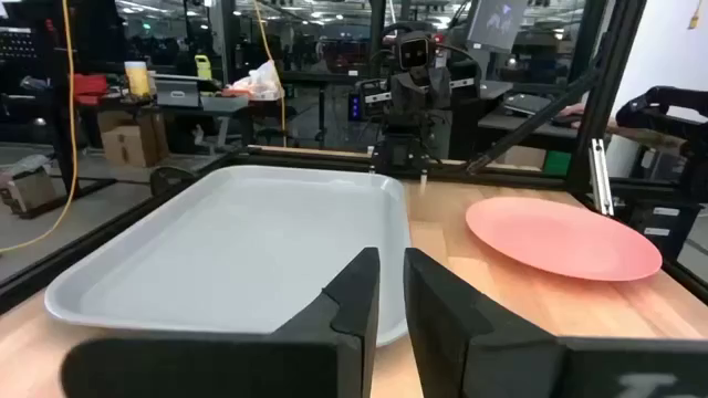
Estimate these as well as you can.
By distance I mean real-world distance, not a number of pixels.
| spatial distance pixel (x=431, y=189) to pixel (x=248, y=33) | 315.4 centimetres. |
| pixel (x=599, y=223) observed depth | 57.5 centimetres. |
| straight-line distance pixel (x=433, y=64) to pixel (x=181, y=18) | 362.4 centimetres. |
| pixel (x=163, y=125) depth value | 347.2 centimetres. |
| camera depth of pixel (x=248, y=33) | 323.4 centimetres. |
| point-to-point distance pixel (x=599, y=223)–pixel (x=163, y=125) | 377.2 centimetres. |
| pixel (x=431, y=189) camera depth | 70.7 centimetres. |
| farther target (pixel (x=433, y=64), pixel (x=596, y=85)) | Pixel (x=596, y=85). |
